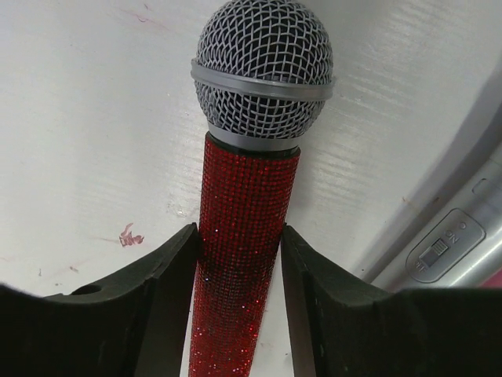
Q: Can you tell me the distance from the gripper's fingers to the glittery red microphone at (x=244, y=204)? (Unit: mm) Number only.
A: 34
